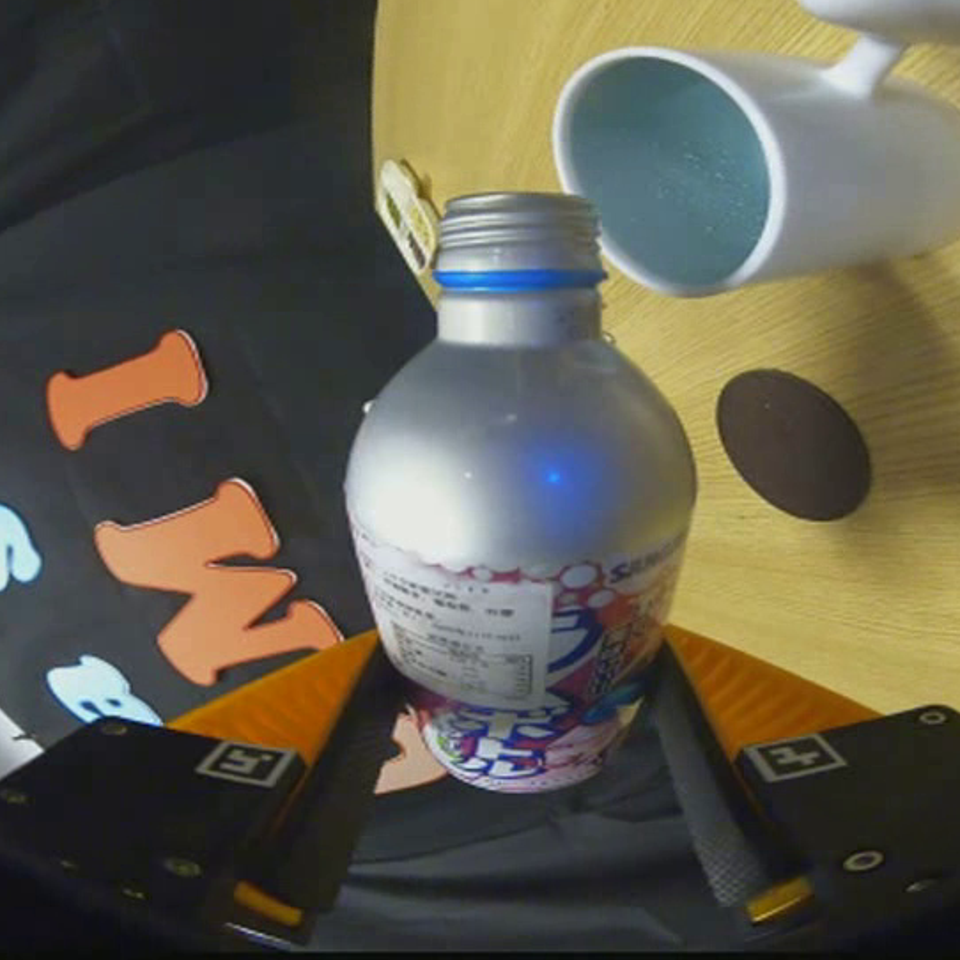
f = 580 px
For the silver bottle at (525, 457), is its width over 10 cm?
no
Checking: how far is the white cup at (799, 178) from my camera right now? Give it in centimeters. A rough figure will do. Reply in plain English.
Estimated at 8 cm.
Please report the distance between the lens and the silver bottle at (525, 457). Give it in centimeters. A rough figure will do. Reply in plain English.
The camera is 8 cm from the silver bottle at (525, 457).
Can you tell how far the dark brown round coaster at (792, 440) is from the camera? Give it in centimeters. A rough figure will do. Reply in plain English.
Somewhere near 21 cm.
